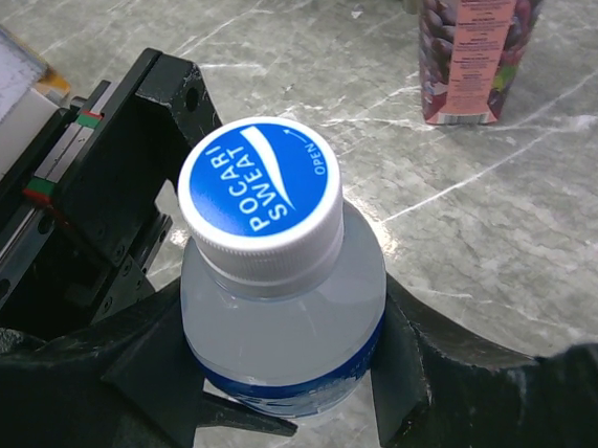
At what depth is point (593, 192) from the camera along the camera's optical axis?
0.31 meters

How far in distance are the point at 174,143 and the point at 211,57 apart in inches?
14.20

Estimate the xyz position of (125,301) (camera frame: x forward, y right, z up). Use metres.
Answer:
(0.158, -0.066, -0.030)

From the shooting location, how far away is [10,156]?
0.11 meters

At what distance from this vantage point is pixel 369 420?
311 mm

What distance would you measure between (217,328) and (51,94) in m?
0.51

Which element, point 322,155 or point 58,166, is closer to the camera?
point 322,155

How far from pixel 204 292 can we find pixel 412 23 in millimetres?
387

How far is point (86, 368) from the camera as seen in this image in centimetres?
6.2

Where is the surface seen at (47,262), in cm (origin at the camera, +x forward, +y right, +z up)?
(12.3, -7.5, -1.1)

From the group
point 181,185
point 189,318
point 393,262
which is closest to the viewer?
point 181,185

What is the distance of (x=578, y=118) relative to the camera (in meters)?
0.33

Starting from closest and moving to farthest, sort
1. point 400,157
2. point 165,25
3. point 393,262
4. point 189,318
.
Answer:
1. point 189,318
2. point 393,262
3. point 400,157
4. point 165,25

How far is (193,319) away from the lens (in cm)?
10.2

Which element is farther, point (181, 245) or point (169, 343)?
point (181, 245)

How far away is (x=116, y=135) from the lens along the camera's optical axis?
0.397ft

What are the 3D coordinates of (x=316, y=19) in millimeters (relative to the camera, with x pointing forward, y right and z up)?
(429, 19, 215)

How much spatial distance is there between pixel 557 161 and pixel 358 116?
0.17 metres

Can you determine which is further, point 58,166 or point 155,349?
point 58,166

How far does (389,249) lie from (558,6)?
0.873 ft

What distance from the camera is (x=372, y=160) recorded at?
36.8cm

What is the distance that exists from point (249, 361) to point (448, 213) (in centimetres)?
27.8

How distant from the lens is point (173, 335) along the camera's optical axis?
0.10 m
